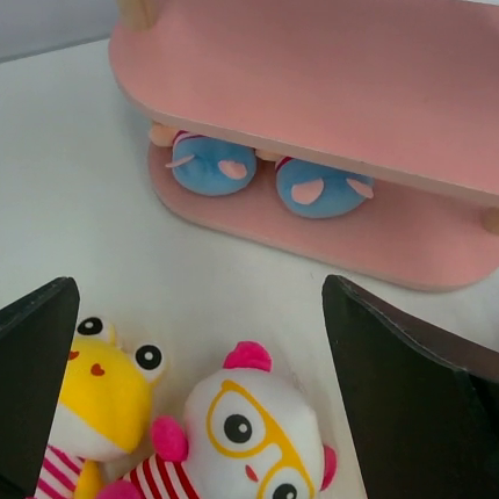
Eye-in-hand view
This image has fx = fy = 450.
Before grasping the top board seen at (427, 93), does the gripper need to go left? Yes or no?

no

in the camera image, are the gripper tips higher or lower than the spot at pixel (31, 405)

higher

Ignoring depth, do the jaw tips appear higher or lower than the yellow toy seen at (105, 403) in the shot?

higher

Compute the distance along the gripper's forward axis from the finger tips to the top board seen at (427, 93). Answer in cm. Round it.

20 cm

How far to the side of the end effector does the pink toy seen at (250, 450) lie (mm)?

right: 38 mm

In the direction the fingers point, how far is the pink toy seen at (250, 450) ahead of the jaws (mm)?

6 mm

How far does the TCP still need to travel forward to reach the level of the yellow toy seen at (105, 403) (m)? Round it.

0.04 m

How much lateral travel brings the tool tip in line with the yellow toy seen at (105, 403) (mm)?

left: 73 mm

